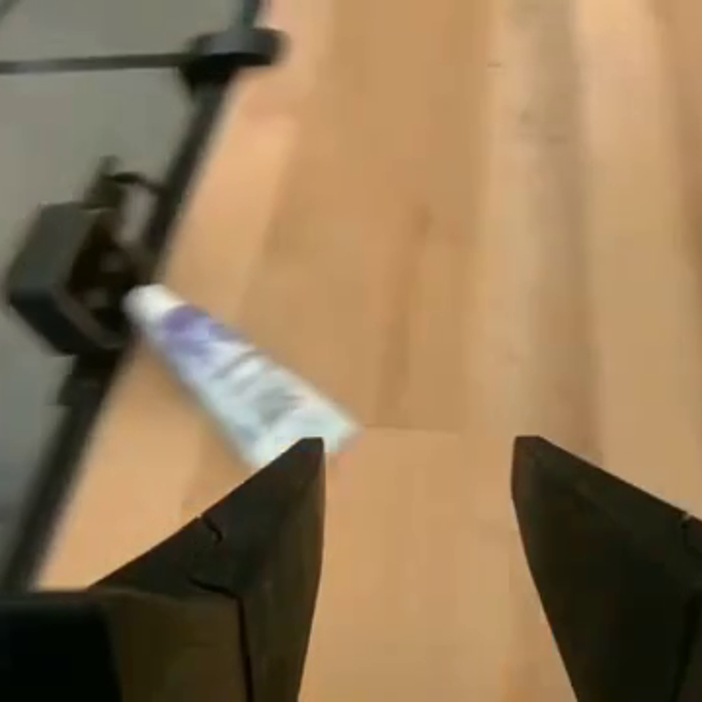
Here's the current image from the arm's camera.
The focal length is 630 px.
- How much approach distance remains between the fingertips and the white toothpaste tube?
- 10.7 cm.
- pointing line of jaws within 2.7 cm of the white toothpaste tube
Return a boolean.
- False
